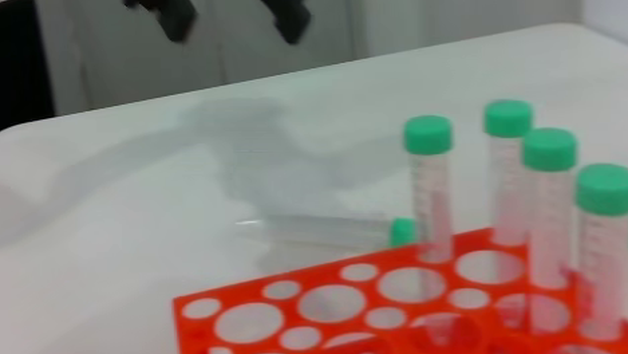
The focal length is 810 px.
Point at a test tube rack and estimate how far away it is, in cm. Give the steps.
Pixel: (338, 330)
Edge pixels: (174, 315), (575, 315)
Size in the image = 575 - 174 = 401 px
Actual size ~ 17.1 cm
Depth = focal length * actual size / size in the image = 810 * 17.1 / 401 = 34.5 cm
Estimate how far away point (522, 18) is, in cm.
120.7
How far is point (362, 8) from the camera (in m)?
1.852
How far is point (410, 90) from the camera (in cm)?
76.7
